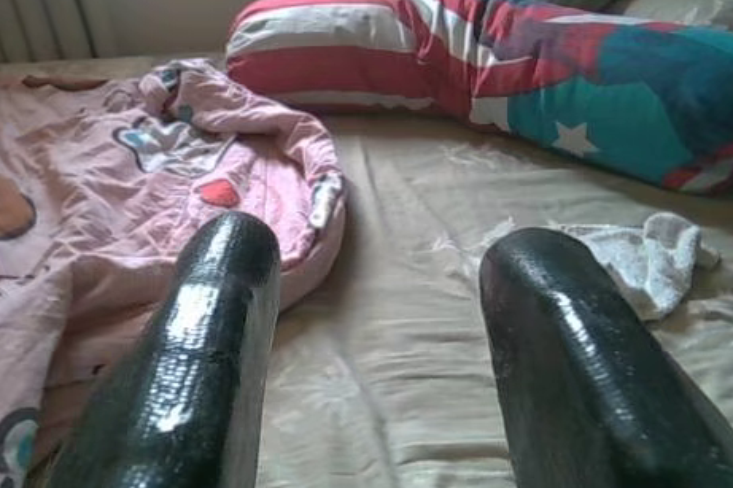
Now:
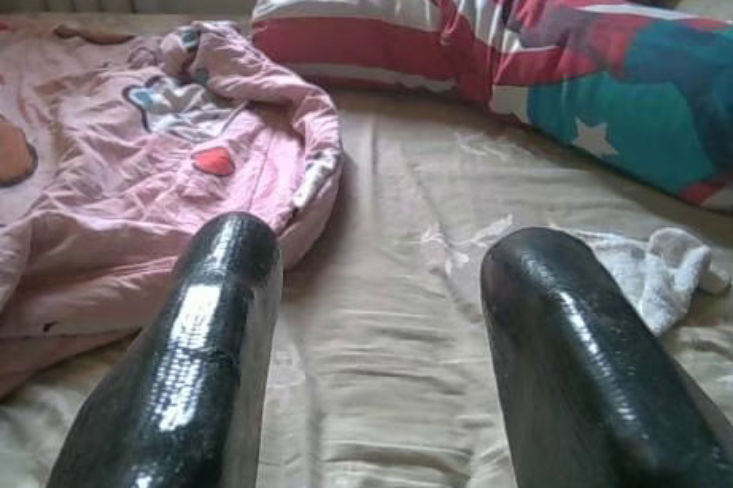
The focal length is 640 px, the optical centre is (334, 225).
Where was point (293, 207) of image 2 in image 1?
[314, 228]
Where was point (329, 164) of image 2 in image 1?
[337, 185]
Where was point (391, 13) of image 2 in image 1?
[367, 38]
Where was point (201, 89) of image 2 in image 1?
[186, 126]
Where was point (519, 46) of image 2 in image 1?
[494, 60]
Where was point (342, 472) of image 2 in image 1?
[416, 472]
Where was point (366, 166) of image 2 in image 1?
[365, 184]
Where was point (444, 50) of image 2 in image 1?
[421, 69]
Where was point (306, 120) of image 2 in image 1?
[301, 146]
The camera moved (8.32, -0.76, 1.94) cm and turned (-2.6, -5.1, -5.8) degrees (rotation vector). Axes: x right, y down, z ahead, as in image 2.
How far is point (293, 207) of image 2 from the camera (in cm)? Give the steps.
Same point in image 1: (314, 228)
Lens distortion: small
Corrected for the turn = (314, 228) rotated by (2.6, 5.1, 5.8) degrees = (372, 200)
Parallax in x = 372 - 293 = 79 px
Pixels from centre = 372 - 334 = 38 px
Depth = (focal length * move right - pixels from centre * move ahead) / parallax = (640 * 8.32 - 38 * 1.94) / 79 = (5324.8 - 73.72) / 79 = 5251.08 / 79 = 66.5 cm
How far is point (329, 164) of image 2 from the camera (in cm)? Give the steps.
Same point in image 1: (337, 185)
Lens distortion: small
Corrected for the turn = (337, 185) rotated by (2.6, 5.1, 5.8) degrees = (400, 159)
Parallax in x = 400 - 329 = 71 px
Pixels from centre = 400 - 334 = 66 px
Depth = (focal length * move right - pixels from centre * move ahead) / parallax = (640 * 8.32 - 66 * 1.94) / 71 = (5324.8 - 128.04) / 71 = 5196.76 / 71 = 73.2 cm
